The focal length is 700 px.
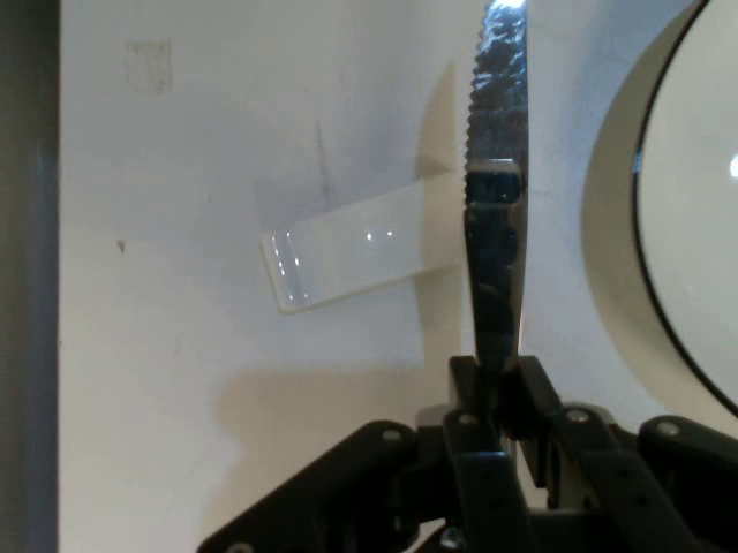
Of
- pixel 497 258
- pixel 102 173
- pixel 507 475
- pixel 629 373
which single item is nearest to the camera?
pixel 507 475

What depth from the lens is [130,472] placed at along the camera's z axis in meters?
0.277

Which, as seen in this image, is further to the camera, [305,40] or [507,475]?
[305,40]

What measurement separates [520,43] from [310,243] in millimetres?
121

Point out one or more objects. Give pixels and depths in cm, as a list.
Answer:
- silver knife (498, 174): 16.2 cm

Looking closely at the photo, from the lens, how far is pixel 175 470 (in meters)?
0.274

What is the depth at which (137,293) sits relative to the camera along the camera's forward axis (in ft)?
0.900

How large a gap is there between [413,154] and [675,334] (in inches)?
4.25

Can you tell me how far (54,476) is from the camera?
283 mm

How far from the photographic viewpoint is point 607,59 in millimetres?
246

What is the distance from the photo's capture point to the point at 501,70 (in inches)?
6.42

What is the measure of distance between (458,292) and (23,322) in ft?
0.574

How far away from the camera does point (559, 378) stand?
250mm

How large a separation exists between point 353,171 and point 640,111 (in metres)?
0.103

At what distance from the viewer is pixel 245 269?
0.267 metres

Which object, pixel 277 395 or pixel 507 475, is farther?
pixel 277 395

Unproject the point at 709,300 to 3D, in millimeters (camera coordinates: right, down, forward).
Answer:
(110, 8, 228)

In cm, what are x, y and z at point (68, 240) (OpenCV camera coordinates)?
(-11.9, -1.4, 27.8)
